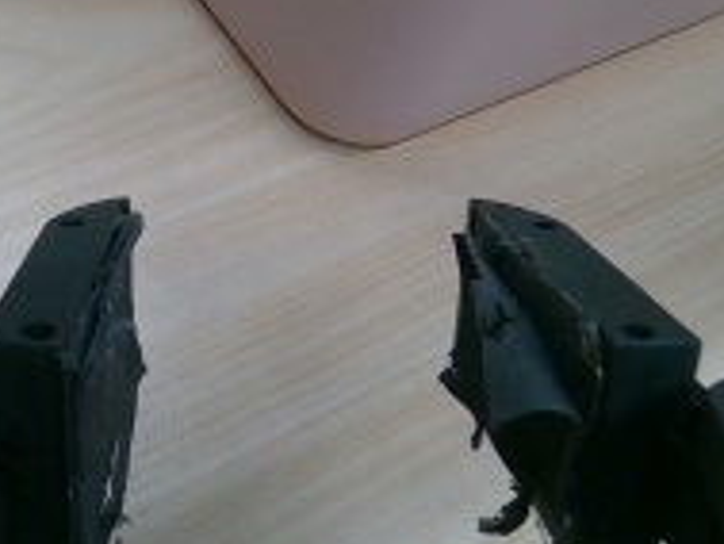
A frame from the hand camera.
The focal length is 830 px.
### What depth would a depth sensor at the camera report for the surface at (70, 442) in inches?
I'd estimate 2.9 inches.

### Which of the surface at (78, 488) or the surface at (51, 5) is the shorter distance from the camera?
The surface at (78, 488), by the look of it.

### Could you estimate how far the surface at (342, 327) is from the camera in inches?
Its depth is about 6.3 inches.

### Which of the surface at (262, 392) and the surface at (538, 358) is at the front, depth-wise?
The surface at (538, 358) is closer.

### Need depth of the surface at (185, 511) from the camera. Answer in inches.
About 5.2 inches.

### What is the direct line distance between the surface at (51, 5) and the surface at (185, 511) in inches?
About 4.7 inches, straight-line.

